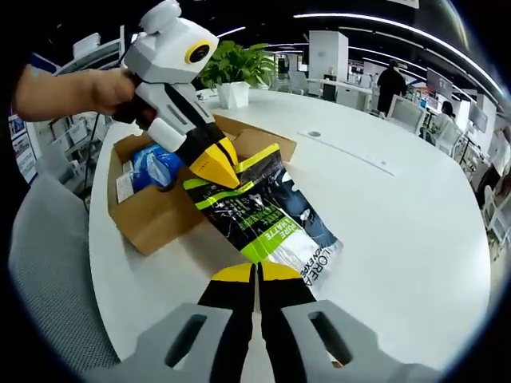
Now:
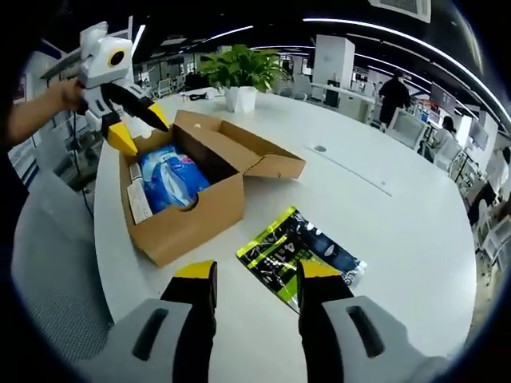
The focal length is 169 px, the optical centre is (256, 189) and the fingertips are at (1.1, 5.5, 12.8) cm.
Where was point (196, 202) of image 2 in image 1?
[173, 181]
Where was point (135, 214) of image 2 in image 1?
[120, 200]
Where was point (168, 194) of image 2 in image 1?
[151, 180]
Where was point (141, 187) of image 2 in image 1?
[130, 178]
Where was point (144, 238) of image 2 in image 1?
[125, 223]
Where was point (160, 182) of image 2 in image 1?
[145, 171]
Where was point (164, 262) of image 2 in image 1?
[150, 250]
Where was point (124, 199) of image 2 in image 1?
[111, 188]
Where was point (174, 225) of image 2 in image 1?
[155, 207]
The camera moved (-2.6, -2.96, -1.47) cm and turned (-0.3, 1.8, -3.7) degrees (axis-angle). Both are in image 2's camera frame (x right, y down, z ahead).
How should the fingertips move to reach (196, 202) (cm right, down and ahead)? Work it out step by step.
Match in image 1: (173, 181)
Lens distortion: too large to triangulate
Depth by eye ~ 18.4 cm
Right of the camera ~ -7.0 cm
Down from the camera ~ 1.5 cm
From the fingertips = (right, down, depth) - fingertips = (-7.0, 1.5, 18.4) - (1.1, 5.5, 12.8) = (-8.1, -4.0, 5.6) cm
Would the fingertips close on that exact spot? no
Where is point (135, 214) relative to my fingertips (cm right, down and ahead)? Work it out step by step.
Match in image 1: (120, 200)
Lens distortion: too large to triangulate
Depth by eye ~ 18.2 cm
Right of the camera ~ -16.3 cm
Down from the camera ~ 3.4 cm
From the fingertips = (right, down, depth) - fingertips = (-16.3, 3.4, 18.2) - (1.1, 5.5, 12.8) = (-17.4, -2.1, 5.4) cm
Would the fingertips close on that exact spot? no
